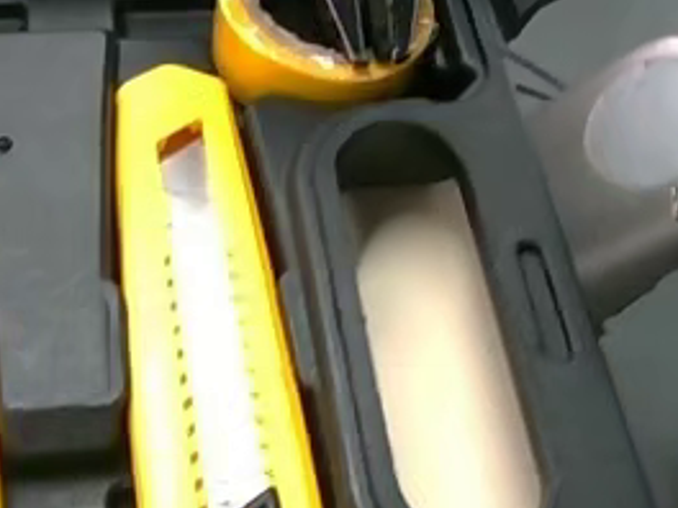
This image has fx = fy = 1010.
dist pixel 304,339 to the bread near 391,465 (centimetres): Not found.
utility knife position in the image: 217,411
